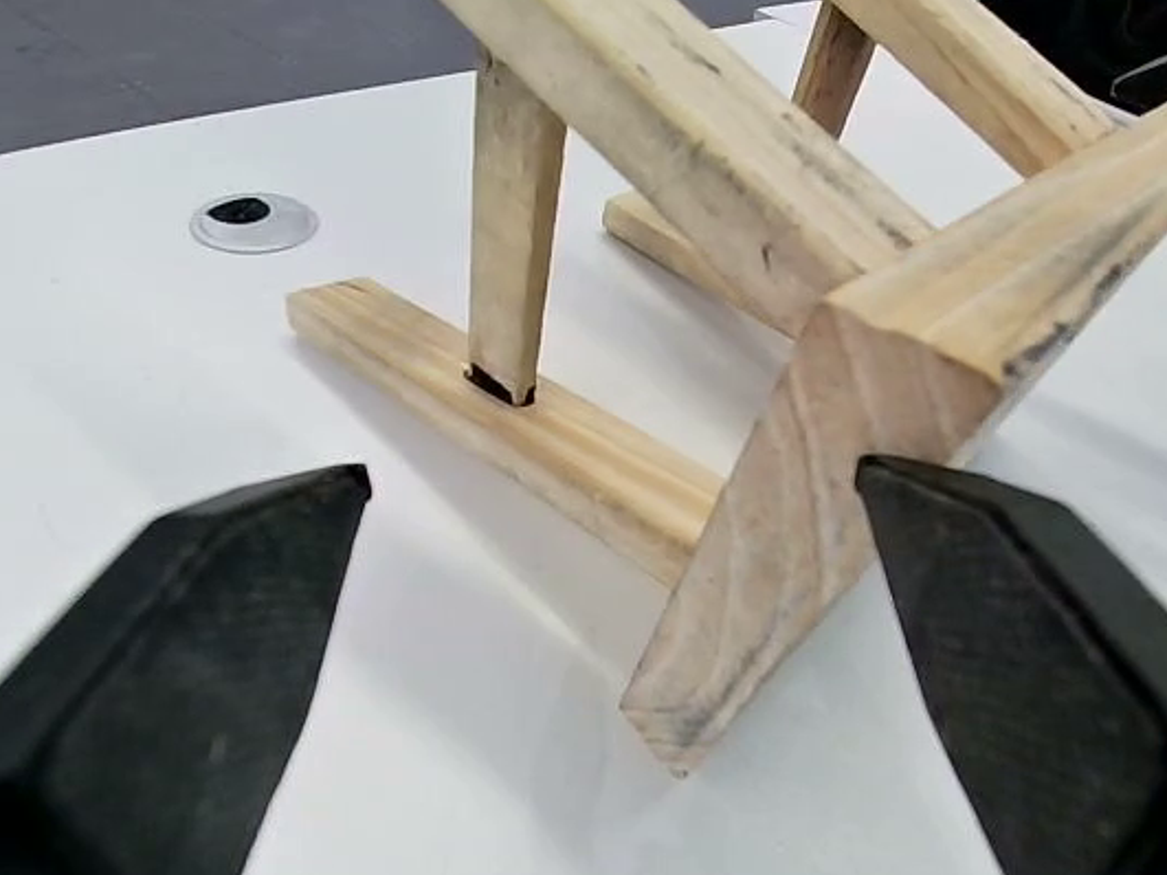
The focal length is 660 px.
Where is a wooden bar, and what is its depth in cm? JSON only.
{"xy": [521, 135], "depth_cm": 18.8}
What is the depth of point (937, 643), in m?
0.077
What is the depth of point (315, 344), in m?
0.289
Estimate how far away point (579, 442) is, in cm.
24.5
